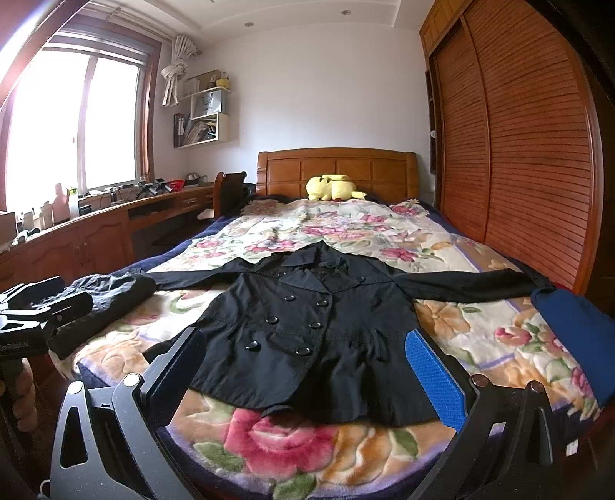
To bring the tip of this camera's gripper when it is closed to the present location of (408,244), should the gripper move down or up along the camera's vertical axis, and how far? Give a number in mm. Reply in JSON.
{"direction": "up", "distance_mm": 100}

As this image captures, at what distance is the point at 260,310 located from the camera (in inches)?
19.38

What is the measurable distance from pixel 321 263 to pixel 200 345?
0.644m

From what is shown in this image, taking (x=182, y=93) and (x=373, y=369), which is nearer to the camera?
(x=373, y=369)

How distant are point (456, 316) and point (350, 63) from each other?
229.8cm

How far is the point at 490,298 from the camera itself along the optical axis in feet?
1.467

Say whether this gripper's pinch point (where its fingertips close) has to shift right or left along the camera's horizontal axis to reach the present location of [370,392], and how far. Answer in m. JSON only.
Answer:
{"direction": "right", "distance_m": 0.087}

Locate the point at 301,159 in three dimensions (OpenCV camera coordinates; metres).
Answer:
(-0.038, -0.887, 1.937)

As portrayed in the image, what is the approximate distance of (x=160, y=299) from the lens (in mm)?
552

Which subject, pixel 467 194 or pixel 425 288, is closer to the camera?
pixel 425 288

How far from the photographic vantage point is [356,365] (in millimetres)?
328

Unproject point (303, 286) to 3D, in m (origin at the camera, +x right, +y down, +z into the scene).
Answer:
(-0.006, 0.066, 0.595)

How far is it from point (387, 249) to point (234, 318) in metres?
0.632

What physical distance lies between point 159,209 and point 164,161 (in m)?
0.732

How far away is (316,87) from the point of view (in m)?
1.759

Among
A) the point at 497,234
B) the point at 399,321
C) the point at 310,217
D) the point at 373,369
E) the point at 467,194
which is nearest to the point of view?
the point at 373,369

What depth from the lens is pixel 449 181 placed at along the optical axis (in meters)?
1.349

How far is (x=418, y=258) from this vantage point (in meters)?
0.776

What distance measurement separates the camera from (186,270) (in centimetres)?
74.5

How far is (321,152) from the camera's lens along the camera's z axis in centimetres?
190.2

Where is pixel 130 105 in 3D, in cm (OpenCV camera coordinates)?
(-152.8, -134.8, 129.0)

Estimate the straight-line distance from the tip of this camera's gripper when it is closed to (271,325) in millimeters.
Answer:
335

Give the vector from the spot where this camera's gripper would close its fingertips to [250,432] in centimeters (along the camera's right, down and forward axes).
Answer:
(-6.5, 16.4, 8.8)

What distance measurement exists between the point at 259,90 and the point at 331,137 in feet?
2.879

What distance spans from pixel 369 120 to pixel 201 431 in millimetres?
2262

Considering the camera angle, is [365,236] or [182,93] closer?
[365,236]

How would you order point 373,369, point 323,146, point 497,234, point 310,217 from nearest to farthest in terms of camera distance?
point 373,369 → point 497,234 → point 310,217 → point 323,146
